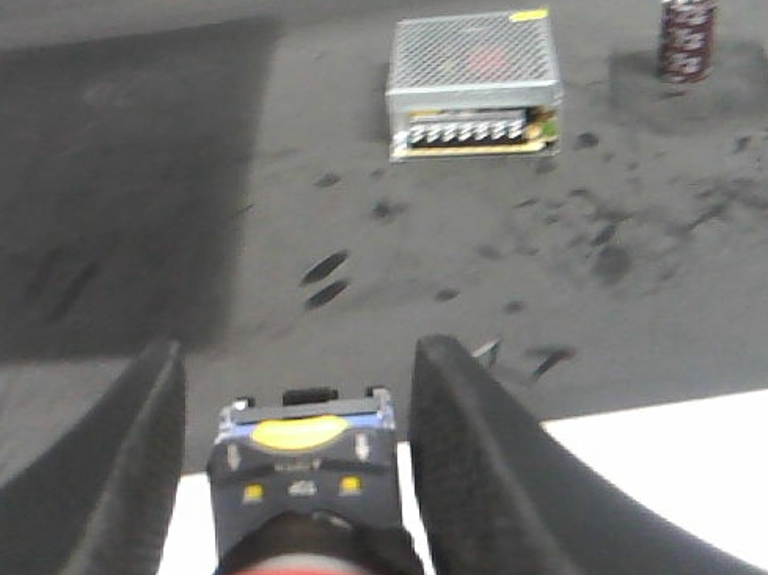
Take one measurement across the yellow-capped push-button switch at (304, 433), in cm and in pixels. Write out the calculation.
Physical size ≈ 1.4 cm
Opposite edges: (252, 438), (344, 430)
Size in the image = √((344 − 252)² + (438 − 430)²) = 92 px
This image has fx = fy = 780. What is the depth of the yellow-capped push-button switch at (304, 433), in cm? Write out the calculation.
Distance from the camera = focal length × physical size ÷ size in the image = 780 × 1.4 ÷ 92 = 11.9 cm
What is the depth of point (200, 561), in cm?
26.9
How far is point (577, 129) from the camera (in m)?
0.48
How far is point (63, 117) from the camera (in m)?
0.61
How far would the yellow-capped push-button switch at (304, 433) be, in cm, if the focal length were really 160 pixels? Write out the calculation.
Distance from the camera = focal length × physical size ÷ size in the image = 160 × 1.4 ÷ 92 = 2.4 cm
